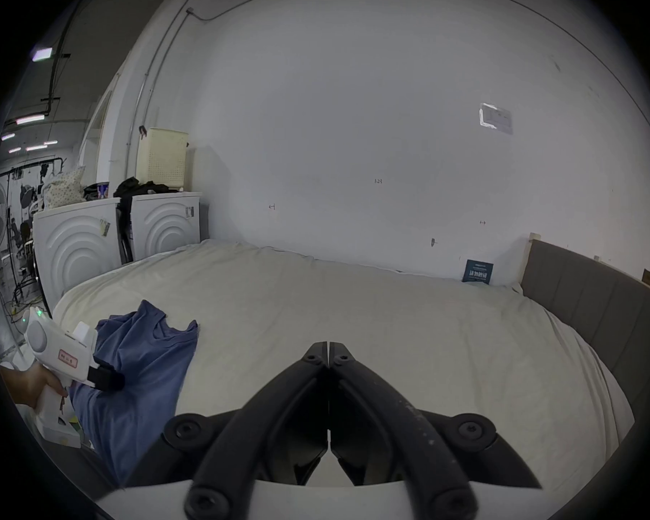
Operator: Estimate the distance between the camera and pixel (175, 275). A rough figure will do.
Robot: Approximately 690 mm
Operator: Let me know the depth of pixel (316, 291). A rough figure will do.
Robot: Approximately 721 mm
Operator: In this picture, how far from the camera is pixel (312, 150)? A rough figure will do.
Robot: Approximately 1082 mm
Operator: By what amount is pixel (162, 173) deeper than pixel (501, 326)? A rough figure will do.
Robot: Approximately 636 mm
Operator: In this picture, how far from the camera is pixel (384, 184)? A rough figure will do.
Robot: Approximately 1005 mm
